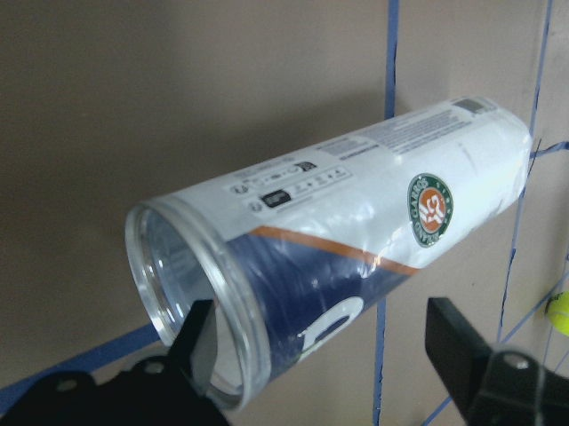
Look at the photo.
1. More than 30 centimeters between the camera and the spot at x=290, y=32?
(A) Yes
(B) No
(B)
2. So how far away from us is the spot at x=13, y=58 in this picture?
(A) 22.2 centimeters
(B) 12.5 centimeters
(B)
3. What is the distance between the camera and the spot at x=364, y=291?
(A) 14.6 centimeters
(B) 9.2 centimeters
(A)
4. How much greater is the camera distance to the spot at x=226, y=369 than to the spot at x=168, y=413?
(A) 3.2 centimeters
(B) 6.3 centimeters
(B)
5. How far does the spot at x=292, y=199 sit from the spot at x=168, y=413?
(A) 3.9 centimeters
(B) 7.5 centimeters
(B)
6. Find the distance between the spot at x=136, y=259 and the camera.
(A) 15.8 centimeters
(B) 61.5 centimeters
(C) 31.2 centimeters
(A)
